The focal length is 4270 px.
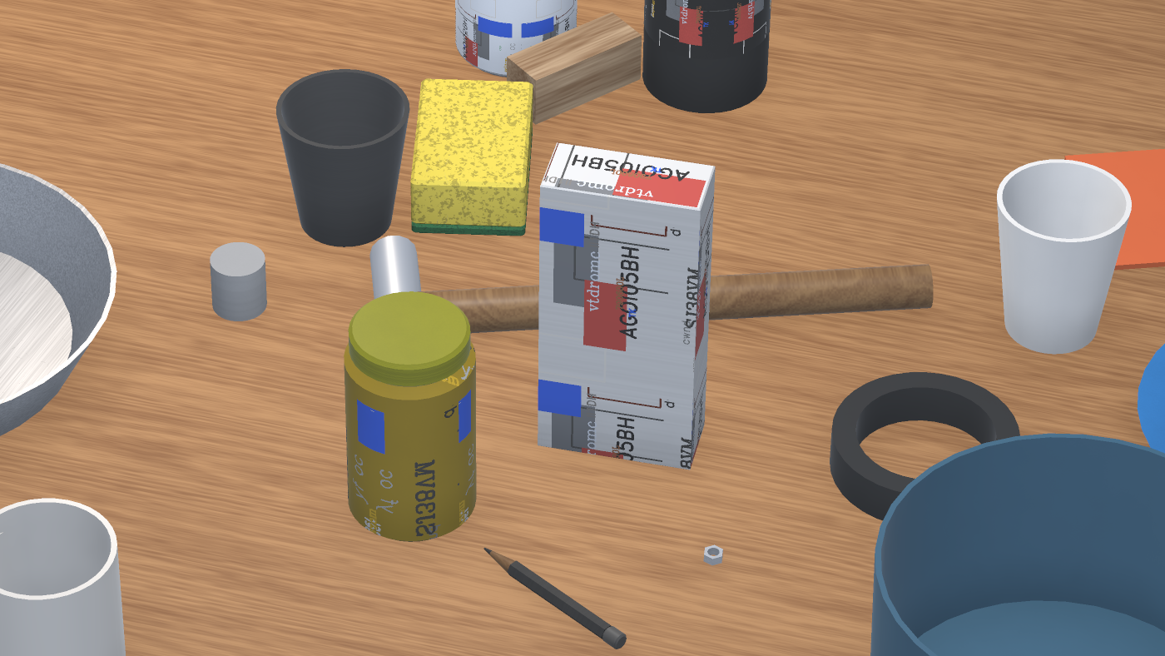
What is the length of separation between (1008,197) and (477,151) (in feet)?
1.03

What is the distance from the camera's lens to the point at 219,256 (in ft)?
7.89

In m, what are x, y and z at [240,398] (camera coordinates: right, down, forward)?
(-0.189, 0.039, 2.362)

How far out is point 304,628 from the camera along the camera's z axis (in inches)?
87.47

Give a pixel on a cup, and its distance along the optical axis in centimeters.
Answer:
[1058,250], 234.1 centimeters

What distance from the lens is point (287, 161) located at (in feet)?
8.03

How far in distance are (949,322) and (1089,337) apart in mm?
80

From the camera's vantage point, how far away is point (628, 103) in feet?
8.45

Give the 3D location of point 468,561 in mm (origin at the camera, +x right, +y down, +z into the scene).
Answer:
(-61, 124, 2263)

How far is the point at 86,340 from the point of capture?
7.669ft

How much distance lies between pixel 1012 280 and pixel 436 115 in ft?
1.18

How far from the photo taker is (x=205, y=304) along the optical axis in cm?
242.5

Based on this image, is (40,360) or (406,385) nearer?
(406,385)

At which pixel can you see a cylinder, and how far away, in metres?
(238, 281), 2.395 metres

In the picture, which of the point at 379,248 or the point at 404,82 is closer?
the point at 379,248

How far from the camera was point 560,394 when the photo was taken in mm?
2307

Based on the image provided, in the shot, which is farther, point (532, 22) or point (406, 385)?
point (532, 22)

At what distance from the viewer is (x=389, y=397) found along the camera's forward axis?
2.20 m

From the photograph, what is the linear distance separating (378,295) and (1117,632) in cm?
46.7
